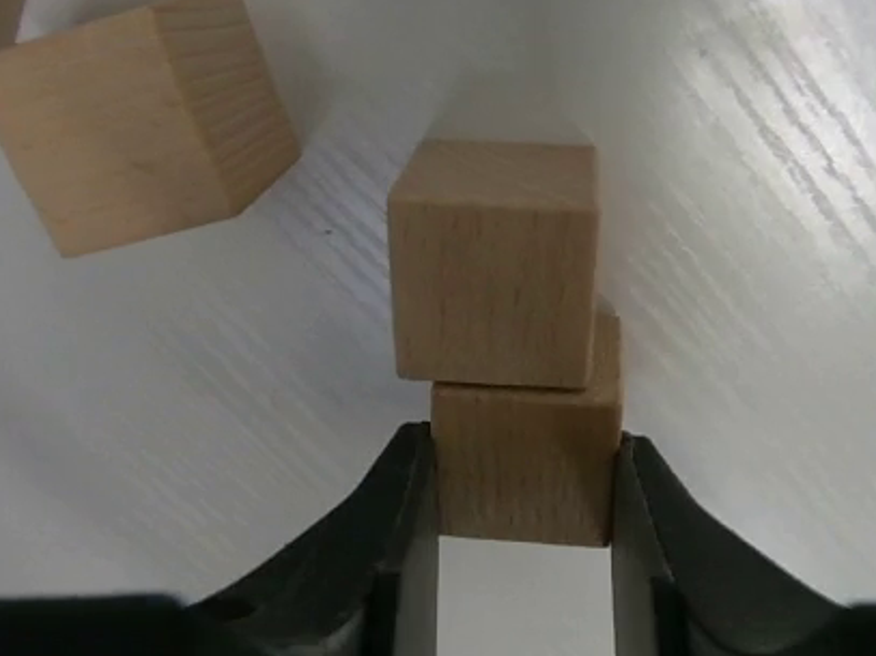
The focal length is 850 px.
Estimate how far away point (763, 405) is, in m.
0.162
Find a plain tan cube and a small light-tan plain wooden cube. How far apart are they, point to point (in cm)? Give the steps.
Plain tan cube: at (140, 125), depth: about 11.3 cm
Small light-tan plain wooden cube: at (521, 457), depth: about 13.5 cm
Gap across the image: about 7.0 cm
Depth gap = 13.5 - 11.3 = 2.2 cm
Straight-line distance = sqrt(gap across the image^2 + depth gap^2) = sqrt(7.0^2 + 2.2^2) = 7.3 cm
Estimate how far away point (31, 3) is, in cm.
13.4
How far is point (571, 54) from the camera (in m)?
0.134
